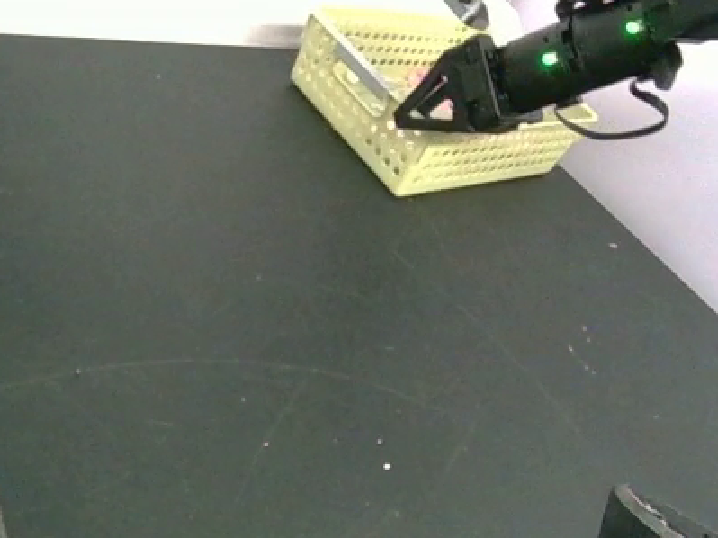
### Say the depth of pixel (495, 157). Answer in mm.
735 mm.

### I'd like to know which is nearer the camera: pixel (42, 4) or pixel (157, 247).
Pixel (157, 247).

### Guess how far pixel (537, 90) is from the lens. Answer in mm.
544 mm.

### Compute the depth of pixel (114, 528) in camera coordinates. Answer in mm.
335 mm.

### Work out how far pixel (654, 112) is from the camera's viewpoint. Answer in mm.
855 mm.

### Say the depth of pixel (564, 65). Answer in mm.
524 mm.

